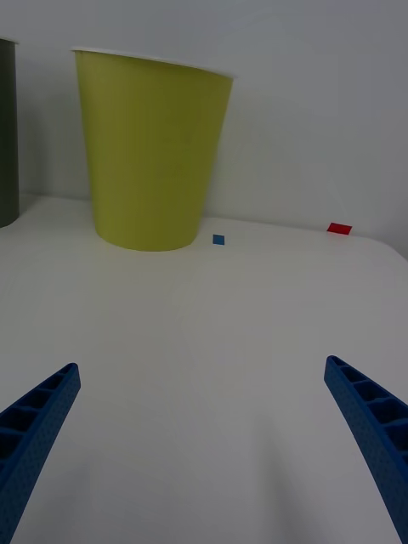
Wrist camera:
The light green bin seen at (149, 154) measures 17 centimetres across.
